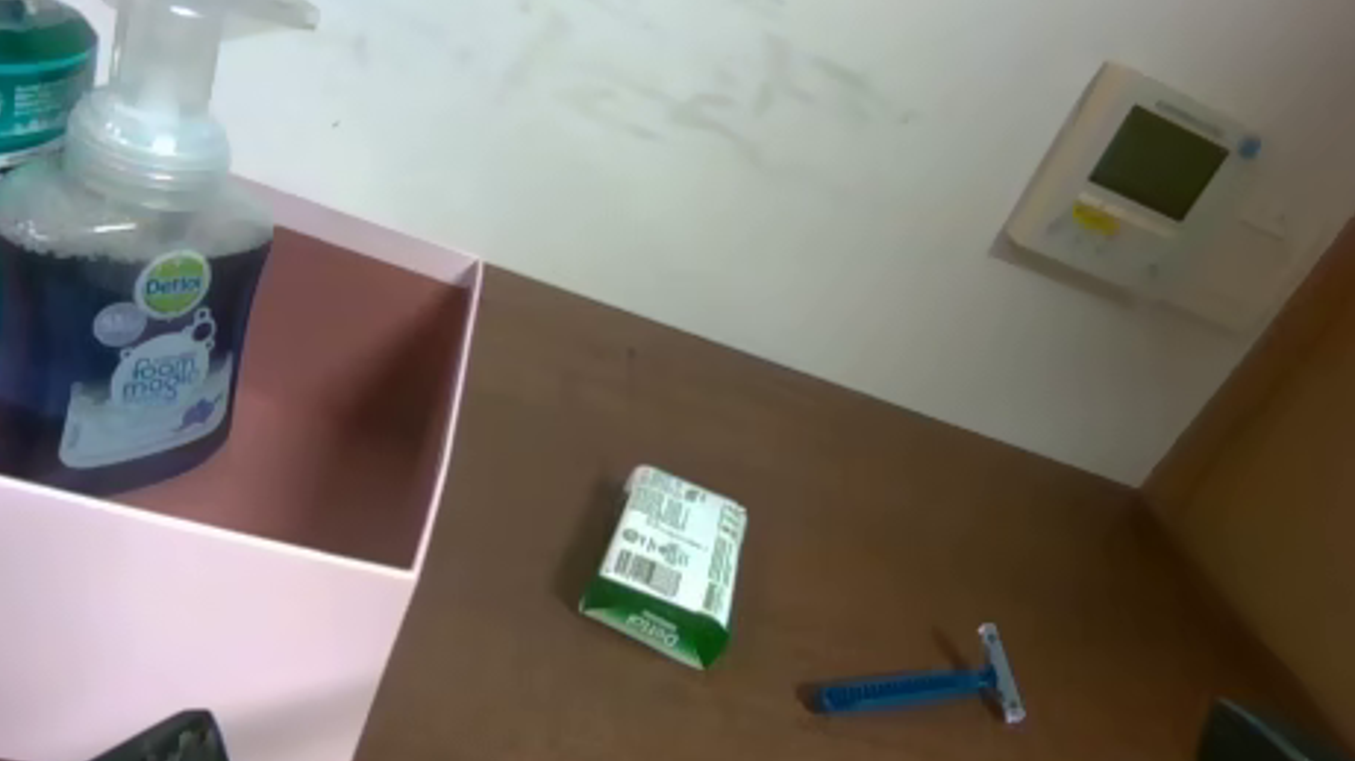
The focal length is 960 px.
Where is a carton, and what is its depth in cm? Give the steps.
Pixel: (674, 571)
Endpoints: (610, 543), (736, 592)
Apparent size = sqrt((736 - 610)^2 + (592 - 543)^2) = 135 px
Real size: about 5.3 cm
Distance = focal length * real size / apparent size = 960 * 5.3 / 135 = 37.7 cm
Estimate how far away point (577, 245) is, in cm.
60.9
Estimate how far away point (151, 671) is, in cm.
22.2
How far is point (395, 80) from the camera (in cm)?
54.5
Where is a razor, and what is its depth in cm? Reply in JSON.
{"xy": [924, 683], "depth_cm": 41.2}
